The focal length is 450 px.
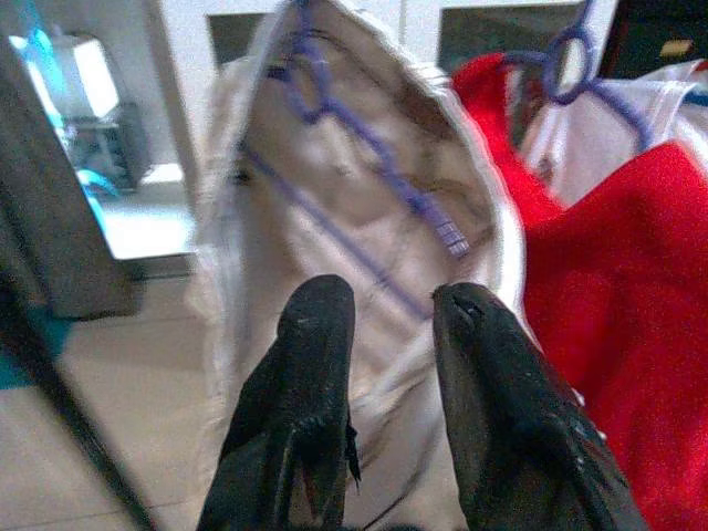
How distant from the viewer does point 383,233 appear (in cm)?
26.6

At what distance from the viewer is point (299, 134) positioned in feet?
0.860

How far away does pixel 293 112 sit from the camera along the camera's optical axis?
25.4 cm

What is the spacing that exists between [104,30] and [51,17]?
0.098 meters

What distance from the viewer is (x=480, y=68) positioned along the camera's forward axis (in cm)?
33.6

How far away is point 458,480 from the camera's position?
8.1 centimetres

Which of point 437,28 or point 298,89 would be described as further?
point 437,28

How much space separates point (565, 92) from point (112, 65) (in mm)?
1050

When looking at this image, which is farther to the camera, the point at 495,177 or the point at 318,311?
the point at 495,177

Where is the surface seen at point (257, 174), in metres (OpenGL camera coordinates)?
(-0.063, 0.059, -0.286)

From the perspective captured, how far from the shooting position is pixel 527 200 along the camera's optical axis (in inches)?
11.05

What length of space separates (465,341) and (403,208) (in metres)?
0.179

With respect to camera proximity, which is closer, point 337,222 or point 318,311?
point 318,311

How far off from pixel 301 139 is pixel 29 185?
3.115ft

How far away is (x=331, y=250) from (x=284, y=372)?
23.0 centimetres

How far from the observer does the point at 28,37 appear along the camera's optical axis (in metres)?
0.931

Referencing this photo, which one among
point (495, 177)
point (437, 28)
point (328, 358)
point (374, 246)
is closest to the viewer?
point (328, 358)

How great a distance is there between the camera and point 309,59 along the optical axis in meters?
0.230

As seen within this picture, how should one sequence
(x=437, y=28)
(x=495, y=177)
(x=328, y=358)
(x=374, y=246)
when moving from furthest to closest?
(x=437, y=28) → (x=374, y=246) → (x=495, y=177) → (x=328, y=358)

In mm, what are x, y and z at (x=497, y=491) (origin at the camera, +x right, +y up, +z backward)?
(21, -34, -67)

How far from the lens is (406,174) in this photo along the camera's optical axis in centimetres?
23.9

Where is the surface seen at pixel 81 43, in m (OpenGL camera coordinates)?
(-0.595, 0.483, -0.967)

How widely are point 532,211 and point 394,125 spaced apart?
0.106 meters
